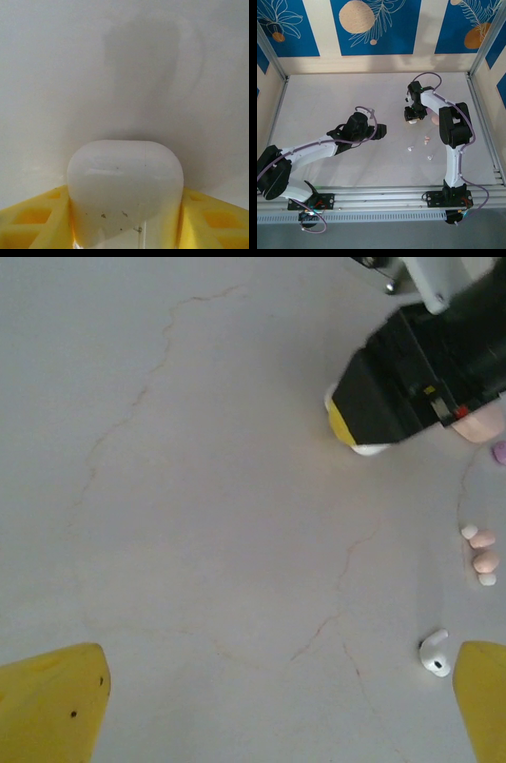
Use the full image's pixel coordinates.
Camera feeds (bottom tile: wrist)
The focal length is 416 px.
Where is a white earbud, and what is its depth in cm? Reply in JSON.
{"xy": [435, 653], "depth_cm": 26.9}
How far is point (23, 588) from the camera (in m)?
0.190
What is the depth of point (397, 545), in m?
0.294
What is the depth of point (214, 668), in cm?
21.3
